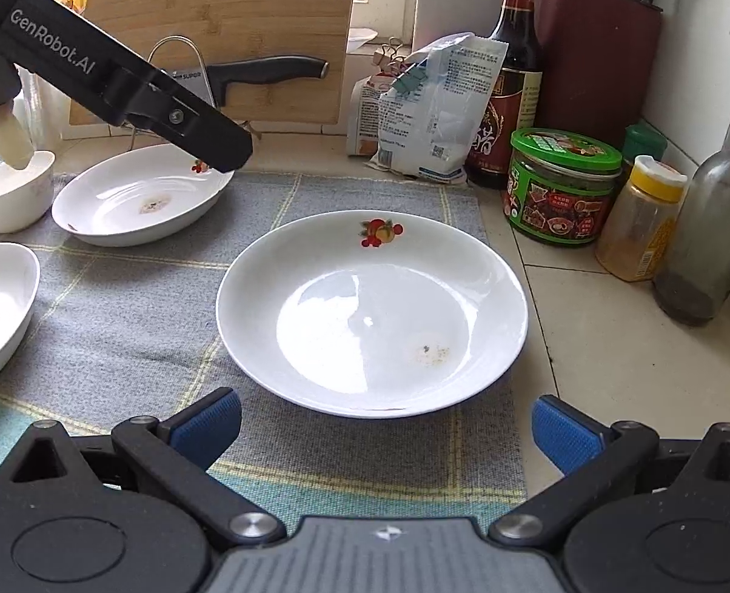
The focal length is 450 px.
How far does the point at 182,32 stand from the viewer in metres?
0.408

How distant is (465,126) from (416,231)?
14.5cm

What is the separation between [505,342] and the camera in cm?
23.3

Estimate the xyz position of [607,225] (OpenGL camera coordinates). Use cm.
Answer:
(20.4, 6.0, -33.9)

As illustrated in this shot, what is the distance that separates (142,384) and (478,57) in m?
0.376

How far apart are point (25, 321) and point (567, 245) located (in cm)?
42.1

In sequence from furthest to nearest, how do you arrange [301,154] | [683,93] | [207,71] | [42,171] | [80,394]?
[301,154] > [207,71] > [42,171] > [683,93] > [80,394]

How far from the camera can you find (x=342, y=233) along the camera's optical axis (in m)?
0.322

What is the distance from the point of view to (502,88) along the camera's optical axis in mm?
373

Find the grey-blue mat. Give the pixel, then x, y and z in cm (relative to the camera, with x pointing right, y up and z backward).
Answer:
(117, 322), at (-16.8, -1.8, -27.2)

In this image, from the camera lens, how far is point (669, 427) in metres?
0.219

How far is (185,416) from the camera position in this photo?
104 mm

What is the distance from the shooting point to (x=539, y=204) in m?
0.348

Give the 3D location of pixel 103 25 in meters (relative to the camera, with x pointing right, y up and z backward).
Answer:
(-0.325, 0.324, -0.406)

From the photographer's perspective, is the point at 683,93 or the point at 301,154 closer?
the point at 683,93

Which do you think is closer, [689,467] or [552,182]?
[689,467]

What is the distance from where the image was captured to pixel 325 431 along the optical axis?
22.2cm

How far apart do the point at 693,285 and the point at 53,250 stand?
53.3cm

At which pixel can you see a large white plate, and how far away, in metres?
[373, 310], 0.291 metres

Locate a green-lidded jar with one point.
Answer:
(561, 189)

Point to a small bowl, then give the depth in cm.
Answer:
(16, 189), 32.0 cm
